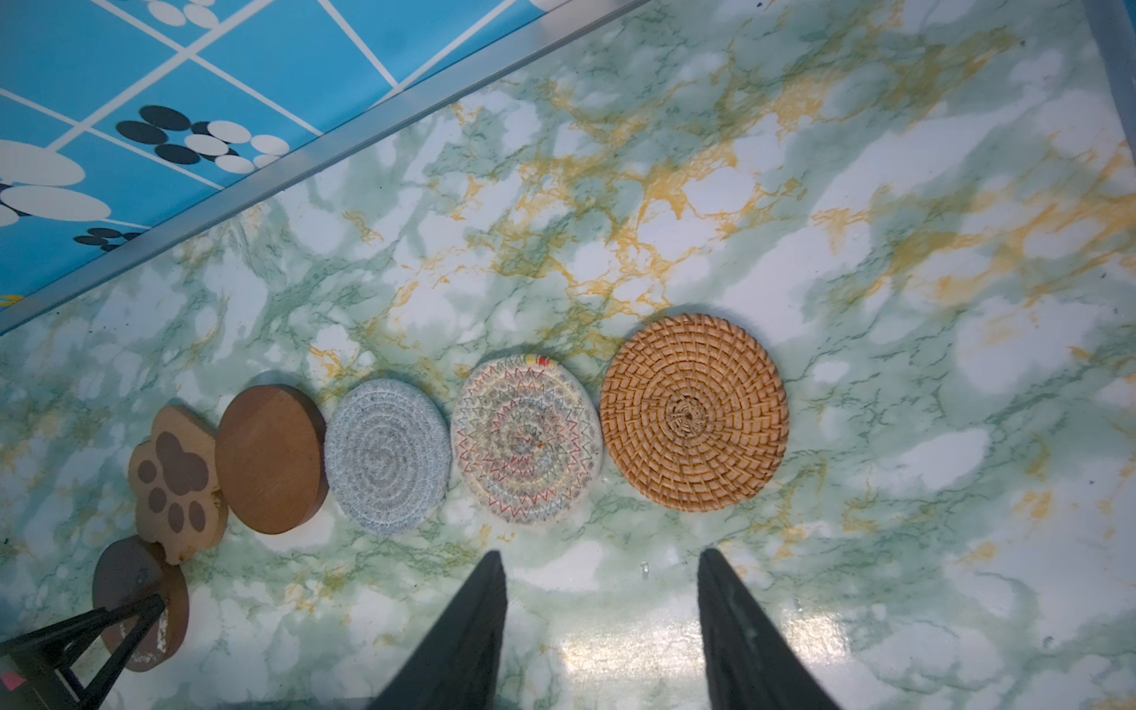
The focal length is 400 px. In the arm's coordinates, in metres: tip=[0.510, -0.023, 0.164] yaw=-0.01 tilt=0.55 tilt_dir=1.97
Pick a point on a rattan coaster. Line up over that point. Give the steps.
Rattan coaster: pixel (692, 403)
Going straight down, the gripper lands at: (648, 449)
Error right in the picture ≈ 0.025 m
Error up in the picture ≈ 0.026 m
Picture right, in the arm's axes = (cos(yaw), sin(yaw)) = (cos(-0.01), sin(-0.01)) = (1.000, -0.010)
Picture up, in the arm's axes = (-sin(yaw), cos(yaw)) = (0.010, 1.000)
Move = error right × picture right + error up × picture up = 0.025 × (1.000, -0.010) + 0.026 × (0.010, 1.000) = (0.025, 0.026) m
Target = tip + move = (0.510, -0.023) + (0.025, 0.026) = (0.535, 0.003) m
Distance to move = √(0.025² + 0.026²) = 0.036 m
Lined up before the move (within 0.02 m)? 0.036 ≥ 0.02, so no
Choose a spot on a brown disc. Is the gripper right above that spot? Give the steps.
Brown disc: pixel (270, 435)
Going straight down, the gripper lands at: (648, 449)
Error right in the picture ≈ -0.284 m
Error up in the picture ≈ -0.005 m (measured parallel to the ground, though from here the point appears above the landing spot)
Picture right, in the arm's axes = (cos(yaw), sin(yaw)) = (cos(-0.01), sin(-0.01)) = (1.000, -0.010)
Picture up, in the arm's axes = (-sin(yaw), cos(yaw)) = (0.010, 1.000)
Move = error right × picture right + error up × picture up = -0.284 × (1.000, -0.010) + (-0.005) × (0.010, 1.000) = (-0.284, -0.002) m
Target = tip + move = (0.510, -0.023) + (-0.284, -0.002) = (0.226, -0.025) m
Distance to move = √((-0.284)² + (-0.002)²) = 0.284 m
Lined up (within 0.02 m)? 0.284 ≥ 0.02, so no
